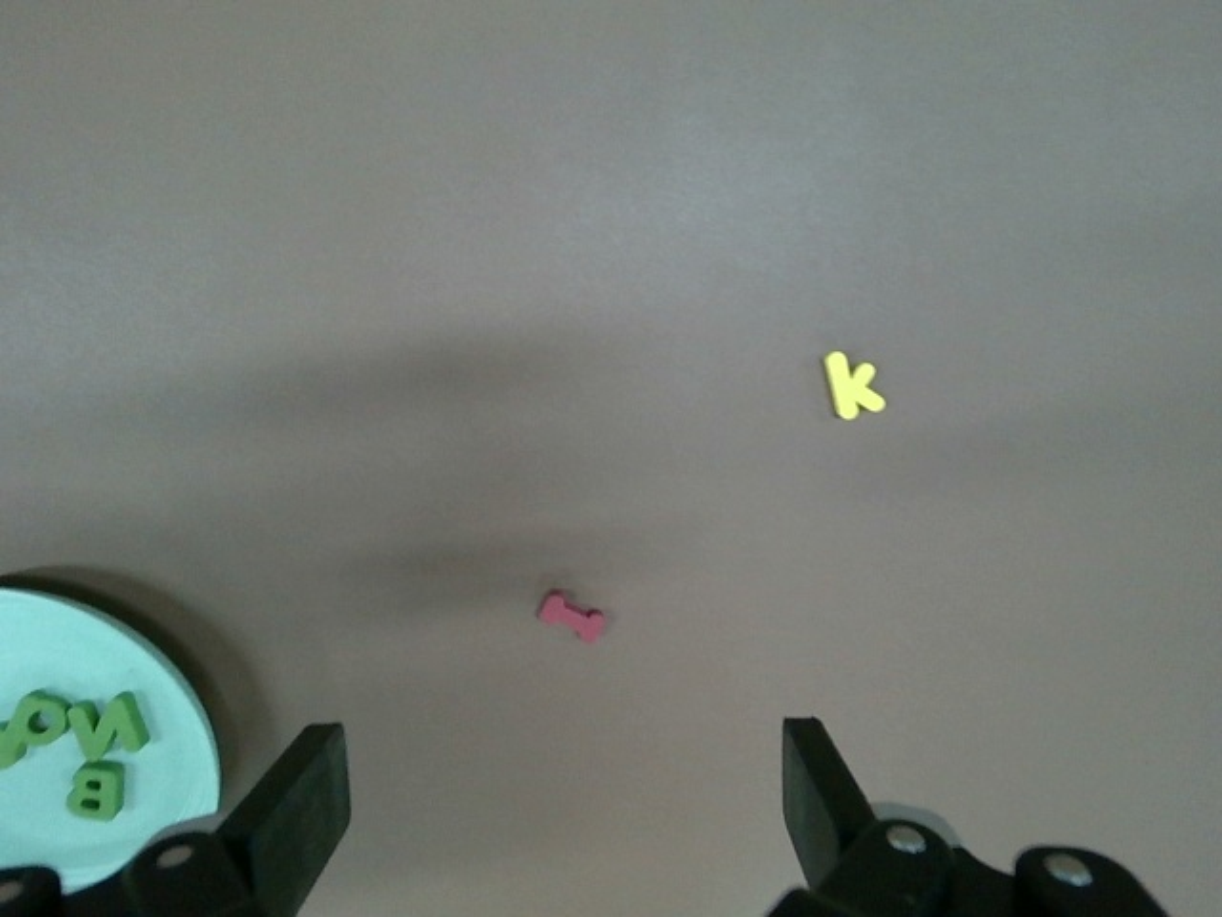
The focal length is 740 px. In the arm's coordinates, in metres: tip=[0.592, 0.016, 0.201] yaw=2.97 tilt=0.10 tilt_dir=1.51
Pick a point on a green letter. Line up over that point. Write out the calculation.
Green letter: pixel (121, 721)
Going straight down, the gripper lands at: (583, 490)
Error right in the picture ≈ -0.239 m
Error up in the picture ≈ -0.113 m
Picture right, in the arm's axes = (cos(yaw), sin(yaw)) = (cos(2.97), sin(2.97)) = (-0.985, 0.171)
Picture up, in the arm's axes = (-sin(yaw), cos(yaw)) = (-0.171, -0.985)
Move = error right × picture right + error up × picture up = -0.239 × (-0.985, 0.171) + (-0.113) × (-0.171, -0.985) = (0.255, 0.070) m
Goal = tip + move = (0.592, 0.016) + (0.255, 0.070) = (0.847, 0.086) m
Distance to move = √(0.255² + 0.070²) = 0.264 m
Lined up before moving (within 0.02 m)? 0.264 ≥ 0.02, so no
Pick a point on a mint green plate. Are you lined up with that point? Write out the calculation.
Mint green plate: pixel (65, 650)
Going straight down, the gripper lands at: (583, 490)
Error right in the picture ≈ -0.264 m
Error up in the picture ≈ -0.076 m
Picture right, in the arm's axes = (cos(yaw), sin(yaw)) = (cos(2.97), sin(2.97)) = (-0.985, 0.171)
Picture up, in the arm's axes = (-sin(yaw), cos(yaw)) = (-0.171, -0.985)
Move = error right × picture right + error up × picture up = -0.264 × (-0.985, 0.171) + (-0.076) × (-0.171, -0.985) = (0.273, 0.030) m
Goal = tip + move = (0.592, 0.016) + (0.273, 0.030) = (0.865, 0.046) m
Distance to move = √(0.273² + 0.030²) = 0.275 m
Lined up (within 0.02 m)? 0.275 ≥ 0.02, so no
